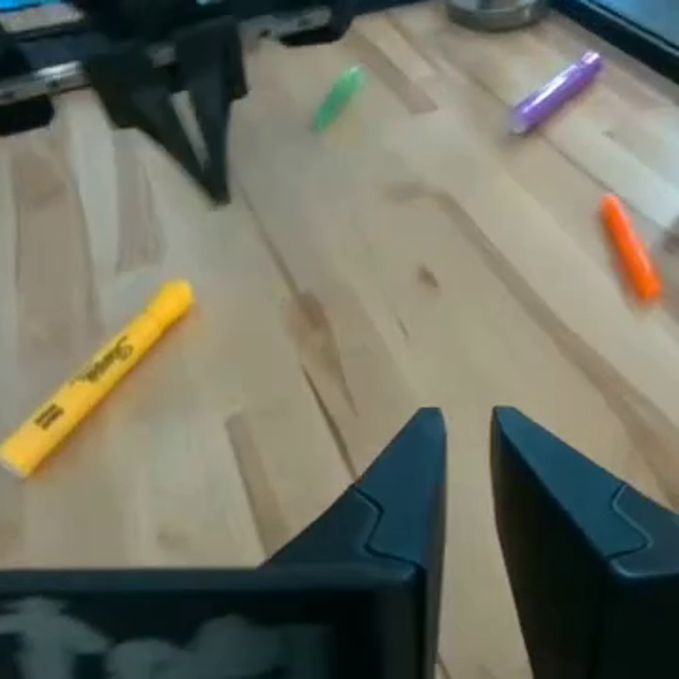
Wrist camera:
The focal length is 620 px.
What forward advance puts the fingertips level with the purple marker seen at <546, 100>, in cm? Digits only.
38.6

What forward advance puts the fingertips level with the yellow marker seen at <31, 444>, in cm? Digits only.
13.6

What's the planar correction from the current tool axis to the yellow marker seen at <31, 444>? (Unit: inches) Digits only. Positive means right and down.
(-7.1, 3.3)

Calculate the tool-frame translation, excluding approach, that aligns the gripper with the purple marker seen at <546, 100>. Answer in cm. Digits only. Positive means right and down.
(8.2, -5.8)

